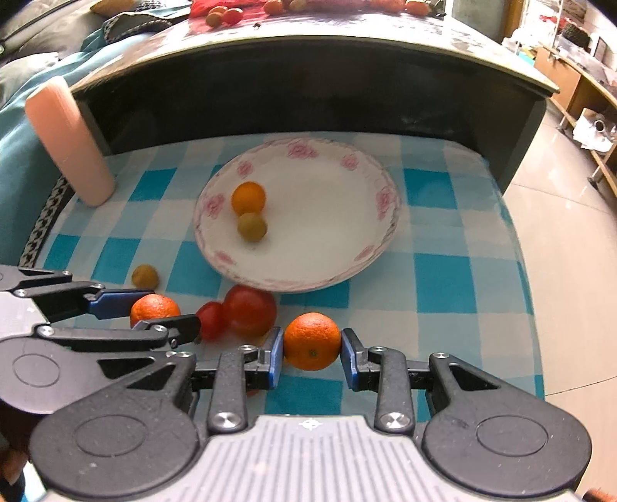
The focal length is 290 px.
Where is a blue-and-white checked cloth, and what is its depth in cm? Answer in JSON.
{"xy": [448, 286], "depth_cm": 22.9}
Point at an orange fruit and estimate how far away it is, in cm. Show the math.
Pixel: (311, 340)
Edge pixels: (312, 312), (312, 370)
Span in the image = 370 - 312 = 58 px
Physical span ≈ 2.8 cm
Distance from the camera = focal length · physical span / span in the image = 290 · 2.8 / 58 = 14.0 cm
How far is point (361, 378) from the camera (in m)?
0.096
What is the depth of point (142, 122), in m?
0.318
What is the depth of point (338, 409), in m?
0.190
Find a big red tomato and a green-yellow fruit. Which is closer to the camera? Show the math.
Big red tomato: pixel (249, 309), depth ≈ 19.9 cm
Green-yellow fruit: pixel (251, 225), depth ≈ 24.3 cm
Comparison: 19.9 < 24.3
Closer: big red tomato
